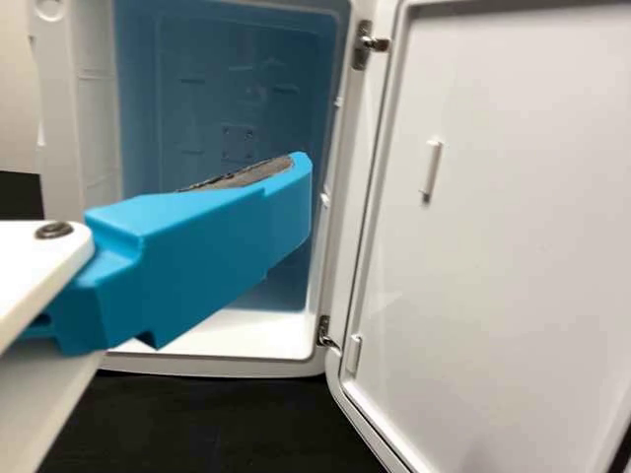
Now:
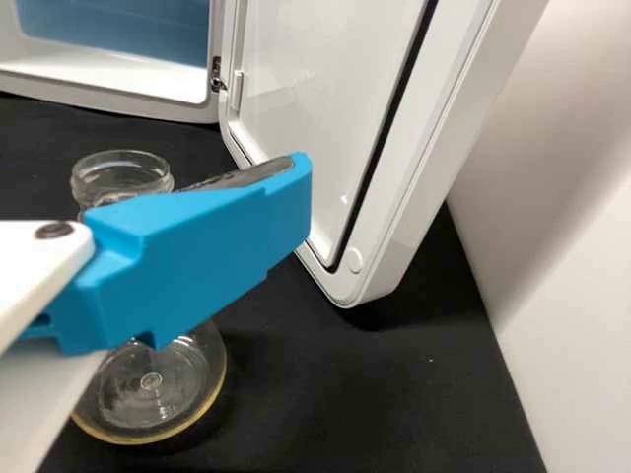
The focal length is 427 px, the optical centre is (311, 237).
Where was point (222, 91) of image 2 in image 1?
[332, 349]
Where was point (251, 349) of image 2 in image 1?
out of view
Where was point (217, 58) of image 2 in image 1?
[325, 317]
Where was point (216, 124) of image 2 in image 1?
[322, 376]
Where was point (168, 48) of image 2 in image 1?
[258, 295]
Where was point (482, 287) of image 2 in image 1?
out of view
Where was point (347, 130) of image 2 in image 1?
[548, 445]
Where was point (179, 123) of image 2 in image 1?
[283, 379]
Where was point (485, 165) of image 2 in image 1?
out of view
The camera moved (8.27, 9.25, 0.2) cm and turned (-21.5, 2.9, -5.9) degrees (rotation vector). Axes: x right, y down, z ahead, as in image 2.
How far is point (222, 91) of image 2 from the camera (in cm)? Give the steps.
Same point in image 1: (332, 349)
Lens distortion: small
Corrected for the turn = (332, 349) rotated by (21.5, -2.9, 5.9) degrees = (307, 187)
Disparity in y = 187 - 91 = 96 px
Pixels from centre = 187 - 237 = -50 px
Depth = (focal length * move down - pixels from centre * move ahead) / disparity = (427 * 9.25 - (-50) * 0.2) / 96 = (3949.75 - (-10)) / 96 = 3959.75 / 96 = 41.2 cm
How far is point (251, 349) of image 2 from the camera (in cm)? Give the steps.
Same point in image 1: out of view, so can't triangulate
Depth: about 26.4 cm
